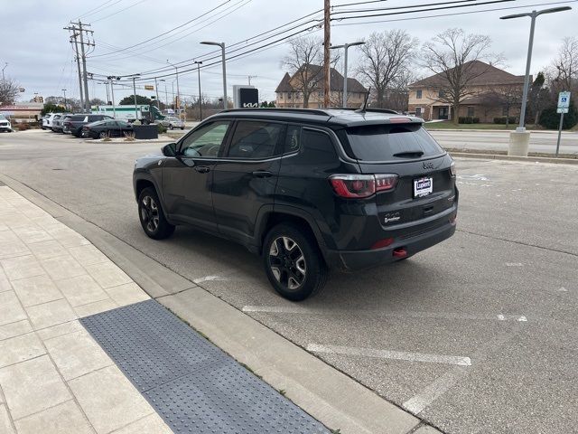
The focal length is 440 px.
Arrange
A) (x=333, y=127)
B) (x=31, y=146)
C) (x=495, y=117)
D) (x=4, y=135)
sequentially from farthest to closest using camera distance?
1. (x=495, y=117)
2. (x=4, y=135)
3. (x=31, y=146)
4. (x=333, y=127)

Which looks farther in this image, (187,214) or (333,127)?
(187,214)

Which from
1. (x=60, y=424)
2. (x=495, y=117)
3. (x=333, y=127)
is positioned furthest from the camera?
(x=495, y=117)

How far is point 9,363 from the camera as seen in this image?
3162 mm

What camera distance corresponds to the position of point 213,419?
264 centimetres

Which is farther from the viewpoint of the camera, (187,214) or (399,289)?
(187,214)

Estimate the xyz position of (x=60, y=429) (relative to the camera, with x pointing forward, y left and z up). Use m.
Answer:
(2.52, 1.31, -1.21)

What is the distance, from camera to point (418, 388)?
294 cm

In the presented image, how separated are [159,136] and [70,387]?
115ft

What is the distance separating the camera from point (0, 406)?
2703mm

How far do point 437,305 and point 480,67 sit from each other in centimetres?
7631

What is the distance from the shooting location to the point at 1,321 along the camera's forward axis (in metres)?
3.76

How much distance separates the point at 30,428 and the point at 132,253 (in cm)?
322

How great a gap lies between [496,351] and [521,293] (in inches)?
51.6

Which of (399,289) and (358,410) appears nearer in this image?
(358,410)

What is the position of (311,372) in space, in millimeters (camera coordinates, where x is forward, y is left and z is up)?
(3111, -156, -1099)

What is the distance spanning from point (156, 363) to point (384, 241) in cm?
204

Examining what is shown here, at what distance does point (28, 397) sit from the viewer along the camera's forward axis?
2.79 m

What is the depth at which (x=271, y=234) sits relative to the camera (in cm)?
429

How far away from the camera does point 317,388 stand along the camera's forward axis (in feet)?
9.66

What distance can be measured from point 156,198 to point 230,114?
179cm

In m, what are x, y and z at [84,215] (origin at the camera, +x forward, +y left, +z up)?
(7.85, 3.64, 0.02)

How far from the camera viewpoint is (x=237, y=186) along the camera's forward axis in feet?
15.0
